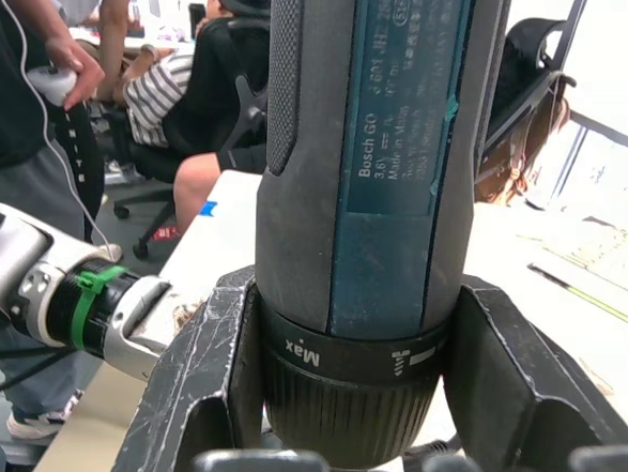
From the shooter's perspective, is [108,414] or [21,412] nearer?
[108,414]

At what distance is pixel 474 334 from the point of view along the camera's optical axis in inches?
2.81

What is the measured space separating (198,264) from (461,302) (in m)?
0.39

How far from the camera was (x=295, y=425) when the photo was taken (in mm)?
81

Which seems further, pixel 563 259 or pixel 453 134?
pixel 563 259

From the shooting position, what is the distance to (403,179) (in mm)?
60

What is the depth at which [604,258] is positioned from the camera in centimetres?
48.0

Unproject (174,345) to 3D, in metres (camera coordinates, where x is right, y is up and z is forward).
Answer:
(-0.021, -0.017, 0.065)

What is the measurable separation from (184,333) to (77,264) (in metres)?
0.22

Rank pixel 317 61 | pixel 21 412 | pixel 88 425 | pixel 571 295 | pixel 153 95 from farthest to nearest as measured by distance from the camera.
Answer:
1. pixel 153 95
2. pixel 21 412
3. pixel 571 295
4. pixel 88 425
5. pixel 317 61

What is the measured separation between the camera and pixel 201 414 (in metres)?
0.06

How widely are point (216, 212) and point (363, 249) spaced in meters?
0.50

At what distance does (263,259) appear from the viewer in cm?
7.2

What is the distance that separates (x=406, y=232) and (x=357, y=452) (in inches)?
1.84

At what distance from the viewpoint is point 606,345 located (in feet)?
1.28

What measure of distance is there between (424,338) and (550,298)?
0.45 meters

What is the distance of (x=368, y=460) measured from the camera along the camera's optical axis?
3.29 inches

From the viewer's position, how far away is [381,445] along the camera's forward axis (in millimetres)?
82

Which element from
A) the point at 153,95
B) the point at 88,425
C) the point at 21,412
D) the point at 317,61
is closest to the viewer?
the point at 317,61

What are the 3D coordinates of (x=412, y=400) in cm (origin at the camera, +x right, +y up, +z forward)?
(1.8, -3.0, 7.8)

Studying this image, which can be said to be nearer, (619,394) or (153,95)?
(619,394)

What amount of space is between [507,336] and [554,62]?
55.95 inches

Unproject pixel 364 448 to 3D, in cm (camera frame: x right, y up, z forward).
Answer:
(1.0, -4.1, 8.1)
